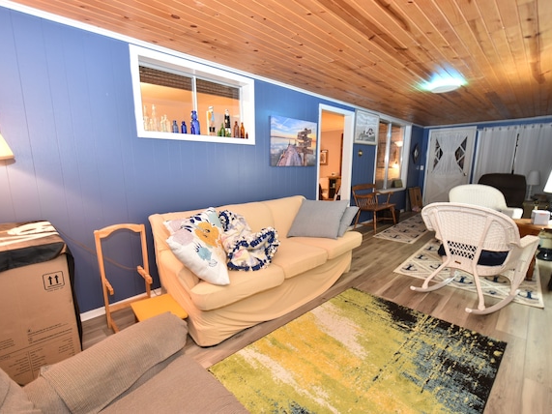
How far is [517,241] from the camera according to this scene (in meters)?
2.02

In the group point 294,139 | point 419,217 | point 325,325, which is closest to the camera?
point 325,325

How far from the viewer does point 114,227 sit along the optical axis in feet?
6.46

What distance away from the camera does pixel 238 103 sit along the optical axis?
308 cm

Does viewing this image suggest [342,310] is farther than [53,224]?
Yes

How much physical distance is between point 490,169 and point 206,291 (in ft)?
23.9

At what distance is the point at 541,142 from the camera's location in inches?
219

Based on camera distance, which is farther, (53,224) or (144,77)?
(144,77)

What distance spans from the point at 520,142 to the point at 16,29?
322 inches

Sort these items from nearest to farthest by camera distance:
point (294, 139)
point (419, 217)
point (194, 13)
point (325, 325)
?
1. point (194, 13)
2. point (325, 325)
3. point (294, 139)
4. point (419, 217)

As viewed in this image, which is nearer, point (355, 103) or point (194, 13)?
point (194, 13)

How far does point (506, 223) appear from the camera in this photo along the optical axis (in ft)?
6.54

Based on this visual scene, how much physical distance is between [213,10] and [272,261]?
1.87 meters

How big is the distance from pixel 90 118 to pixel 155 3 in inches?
38.6

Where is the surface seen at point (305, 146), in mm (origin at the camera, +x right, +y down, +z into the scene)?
(436, -893, 3808)

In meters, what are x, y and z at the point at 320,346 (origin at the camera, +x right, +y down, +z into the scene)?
(0.31, 0.99, 1.83)

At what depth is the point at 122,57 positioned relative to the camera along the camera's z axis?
2050mm

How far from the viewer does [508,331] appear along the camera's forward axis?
6.76ft

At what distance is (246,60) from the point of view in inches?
99.7

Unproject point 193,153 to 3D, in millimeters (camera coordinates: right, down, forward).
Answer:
(-840, -547, 2584)

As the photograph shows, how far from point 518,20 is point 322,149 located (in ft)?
21.5

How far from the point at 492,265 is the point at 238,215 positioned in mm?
2295

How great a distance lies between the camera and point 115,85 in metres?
2.05
